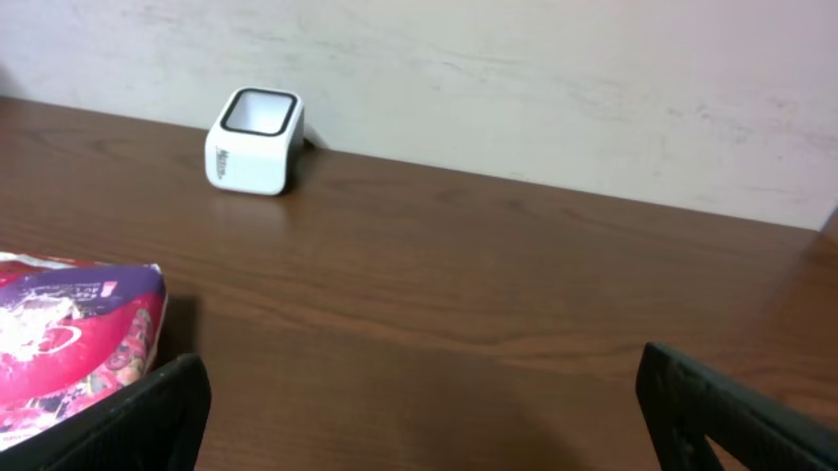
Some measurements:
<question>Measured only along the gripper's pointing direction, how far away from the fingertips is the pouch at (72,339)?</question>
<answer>9.7 cm.</answer>
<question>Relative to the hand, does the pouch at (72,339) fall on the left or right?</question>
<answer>Left.</answer>
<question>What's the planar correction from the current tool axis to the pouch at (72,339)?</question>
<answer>Left: 17.2 cm and down: 6.5 cm.</answer>
